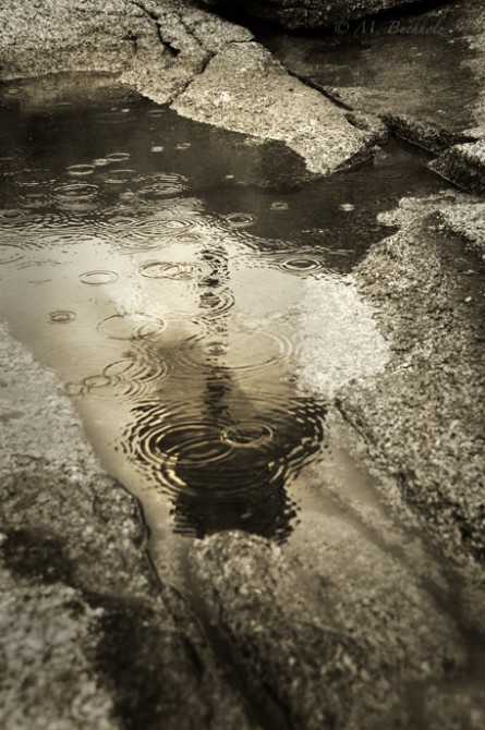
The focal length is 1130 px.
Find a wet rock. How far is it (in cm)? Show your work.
Position in the image: (270, 108)
Opposite edges: (201, 75), (364, 151)
Size in pixels = sqrt((364 - 201)**2 + (151 - 75)**2) = 180 px
Actual size ~ 50.0 cm
Depth = focal length * actual size / size in pixels = 1130 * 50.0 / 180 = 313.9 cm
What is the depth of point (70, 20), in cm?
355.8
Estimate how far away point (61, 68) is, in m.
3.545
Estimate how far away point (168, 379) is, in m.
1.982
